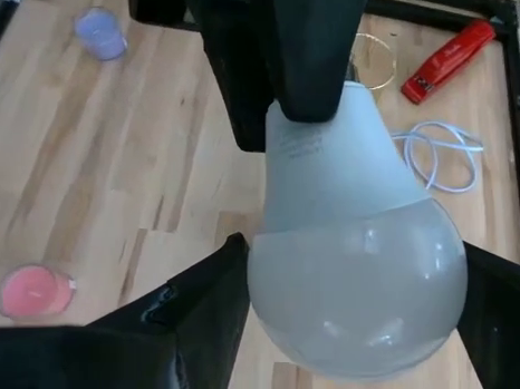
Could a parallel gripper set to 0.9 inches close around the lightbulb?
no

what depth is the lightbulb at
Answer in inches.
3.3 inches

